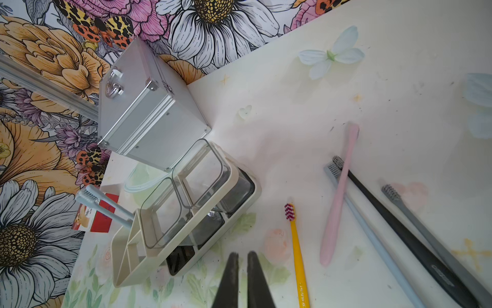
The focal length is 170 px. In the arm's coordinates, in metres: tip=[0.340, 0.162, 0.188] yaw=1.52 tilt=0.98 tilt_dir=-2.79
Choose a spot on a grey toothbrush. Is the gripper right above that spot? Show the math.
Grey toothbrush: pixel (426, 234)
Going straight down, the gripper lands at: (307, 248)
Offset right in the image ~ 0.126 m
Offset up in the image ~ 0.016 m
Image right, in the arm's axes = (cos(yaw), sin(yaw)) = (cos(1.52), sin(1.52)) = (0.051, 0.999)
Image up, in the arm's axes = (-sin(yaw), cos(yaw)) = (-0.999, 0.051)
Move = offset right * image right + offset up * image up = 0.126 * (0.051, 0.999) + 0.016 * (-0.999, 0.051) = (-0.010, 0.127) m
Target = tip + move = (0.340, 0.162) + (-0.010, 0.127) = (0.330, 0.289) m
Distance to move = sqrt((-0.010)**2 + 0.127**2) = 0.127 m
Lined up (within 0.02 m)? 0.127 >= 0.02, so no
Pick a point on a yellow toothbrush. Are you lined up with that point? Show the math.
Yellow toothbrush: pixel (298, 253)
Going straight down, the gripper lands at: (307, 248)
Offset right in the image ~ -0.013 m
Offset up in the image ~ -0.007 m
Image right, in the arm's axes = (cos(yaw), sin(yaw)) = (cos(1.52), sin(1.52)) = (0.051, 0.999)
Image up, in the arm's axes = (-sin(yaw), cos(yaw)) = (-0.999, 0.051)
Move = offset right * image right + offset up * image up = -0.013 * (0.051, 0.999) + (-0.007) * (-0.999, 0.051) = (0.006, -0.013) m
Target = tip + move = (0.340, 0.162) + (0.006, -0.013) = (0.346, 0.149) m
Distance to move = sqrt(0.006**2 + (-0.013)**2) = 0.014 m
Lined up (within 0.02 m)? 0.014 < 0.02, so yes
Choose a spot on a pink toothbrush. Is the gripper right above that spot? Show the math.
Pink toothbrush: pixel (338, 200)
Going straight down, the gripper lands at: (307, 248)
Offset right in the image ~ 0.048 m
Offset up in the image ~ 0.057 m
Image right, in the arm's axes = (cos(yaw), sin(yaw)) = (cos(1.52), sin(1.52)) = (0.051, 0.999)
Image up, in the arm's axes = (-sin(yaw), cos(yaw)) = (-0.999, 0.051)
Move = offset right * image right + offset up * image up = 0.048 * (0.051, 0.999) + 0.057 * (-0.999, 0.051) = (-0.054, 0.051) m
Target = tip + move = (0.340, 0.162) + (-0.054, 0.051) = (0.286, 0.213) m
Distance to move = sqrt((-0.054)**2 + 0.051**2) = 0.074 m
Lined up (within 0.02 m)? 0.074 >= 0.02, so no
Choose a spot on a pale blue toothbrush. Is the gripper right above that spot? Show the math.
Pale blue toothbrush: pixel (372, 240)
Going straight down, the gripper lands at: (307, 248)
Offset right in the image ~ 0.077 m
Offset up in the image ~ 0.010 m
Image right, in the arm's axes = (cos(yaw), sin(yaw)) = (cos(1.52), sin(1.52)) = (0.051, 0.999)
Image up, in the arm's axes = (-sin(yaw), cos(yaw)) = (-0.999, 0.051)
Move = offset right * image right + offset up * image up = 0.077 * (0.051, 0.999) + 0.010 * (-0.999, 0.051) = (-0.006, 0.077) m
Target = tip + move = (0.340, 0.162) + (-0.006, 0.077) = (0.334, 0.239) m
Distance to move = sqrt((-0.006)**2 + 0.077**2) = 0.077 m
Lined up (within 0.02 m)? 0.077 >= 0.02, so no
